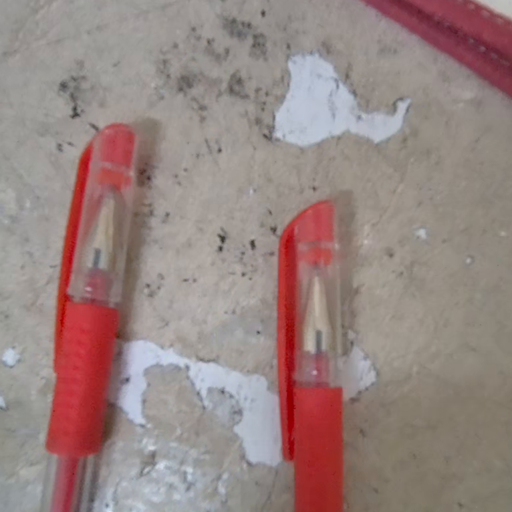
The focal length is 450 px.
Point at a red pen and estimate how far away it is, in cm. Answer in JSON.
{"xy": [89, 291], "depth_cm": 9.3}
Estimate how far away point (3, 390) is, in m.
0.101
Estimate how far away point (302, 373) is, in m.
0.093
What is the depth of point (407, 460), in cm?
9.9
